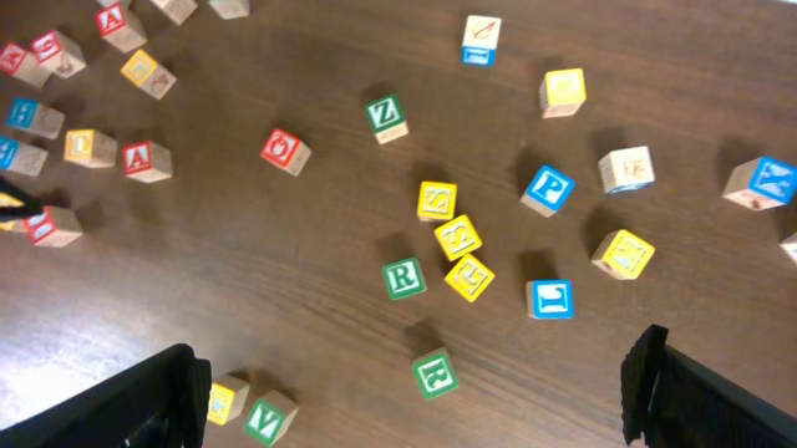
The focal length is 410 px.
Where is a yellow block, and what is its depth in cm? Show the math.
Position in the image: (468, 278)
Edge pixels: (455, 265), (483, 289)
Apparent size = √((483 - 455)² + (289 - 265)²) = 37 px
Physical size ≈ 3.1 cm
Depth = focal length · physical size / apparent size = 410 · 3.1 / 37 = 34.4 cm
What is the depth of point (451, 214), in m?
0.348
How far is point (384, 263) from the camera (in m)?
0.381
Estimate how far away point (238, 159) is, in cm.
41.7
